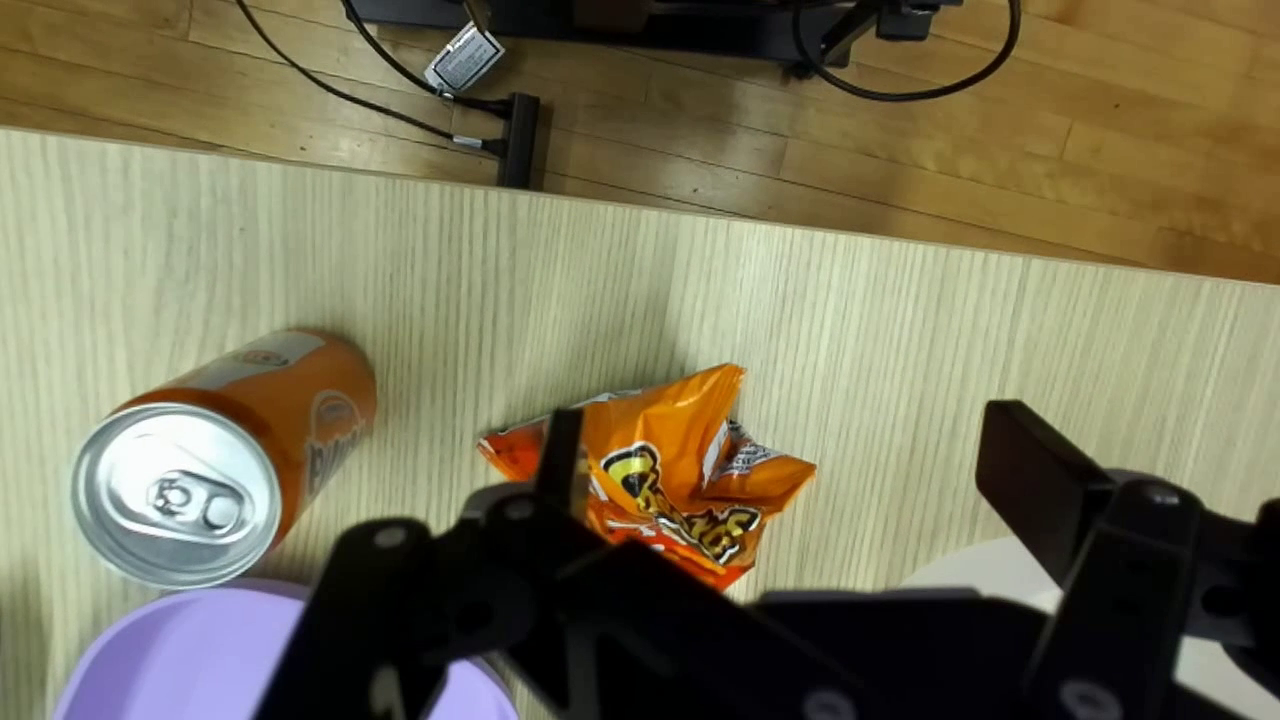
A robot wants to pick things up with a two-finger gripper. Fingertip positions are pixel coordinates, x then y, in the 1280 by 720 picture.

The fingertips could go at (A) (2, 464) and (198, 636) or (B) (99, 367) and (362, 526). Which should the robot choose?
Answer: B

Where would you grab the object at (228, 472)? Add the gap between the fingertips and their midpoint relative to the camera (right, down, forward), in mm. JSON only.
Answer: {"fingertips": [[134, 361], [316, 546]], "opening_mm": 78, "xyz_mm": [-130, 33, 227]}

